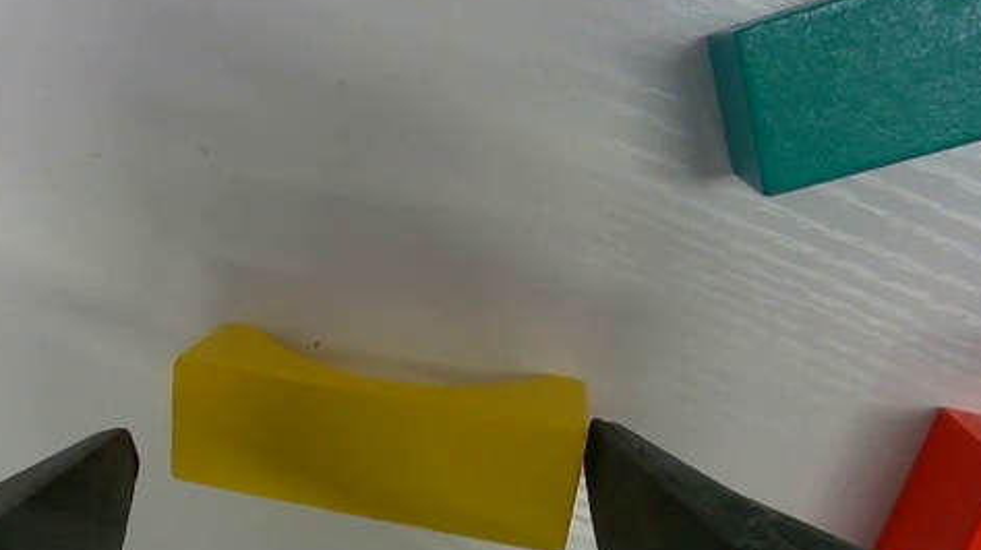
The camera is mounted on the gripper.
- Please determine whether the yellow arch block at column 274, row 424 exceeds 38 mm in straight-line distance from the gripper's fingertips. Write 1 for yes and 0 for no.
= 0
- Would the teal block at column 913, row 65 be close enough for the gripper if its fingertips can move just 50 mm? Write 1 for yes and 0 for no.
= 0
- What direction should the gripper shift laterally to get farther from the red block at column 969, row 513?
= left
- To drag the red block at column 969, row 513 across to the yellow arch block at column 274, row 424, does it go up or down in the image?
= up
